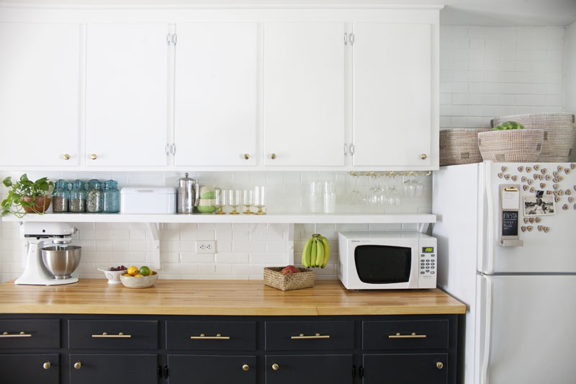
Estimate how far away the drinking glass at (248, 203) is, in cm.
268.9
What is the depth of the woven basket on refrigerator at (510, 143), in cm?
218.4
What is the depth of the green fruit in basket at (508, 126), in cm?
232.6
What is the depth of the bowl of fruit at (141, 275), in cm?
257.4
